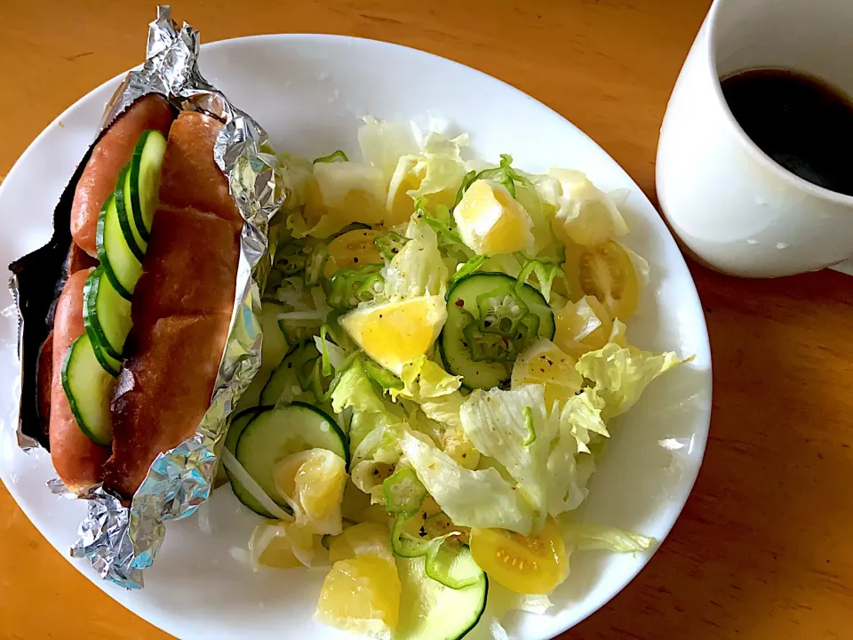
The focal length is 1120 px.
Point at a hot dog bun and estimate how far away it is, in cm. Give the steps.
Location: (176, 307)
Endpoints: (131, 496), (213, 120)
Size in the image = √((213 − 131)² + (496 − 120)²) = 385 px
True size ≈ 14.2 cm
Distance = focal length × true size / size in the image = 1120 × 14.2 / 385 = 41.3 cm
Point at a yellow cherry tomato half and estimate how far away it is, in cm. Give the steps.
Location: (522, 558)
Endpoints: (471, 548), (568, 567)
Size in the image = √((568 − 471)² + (567 − 548)²) = 99 px
True size ≈ 3.5 cm
Distance = focal length × true size / size in the image = 1120 × 3.5 / 99 = 39.6 cm
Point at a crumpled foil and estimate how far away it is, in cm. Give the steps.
Location: (242, 353)
Endpoints: (139, 584), (197, 33)
Size in the image = √((197 − 139)² + (584 − 33)²) = 554 px
True size ≈ 20.3 cm
Distance = focal length × true size / size in the image = 1120 × 20.3 / 554 = 41.0 cm
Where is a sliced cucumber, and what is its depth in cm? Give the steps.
Location: (493, 340)
Endpoints: (455, 374), (524, 284)
Size in the image = √((524 − 455)² + (374 − 284)²) = 113 px
True size ≈ 4.4 cm
Distance = focal length × true size / size in the image = 1120 × 4.4 / 113 = 43.6 cm
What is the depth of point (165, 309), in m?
0.41
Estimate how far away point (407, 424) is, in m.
0.43
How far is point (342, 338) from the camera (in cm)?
44.7
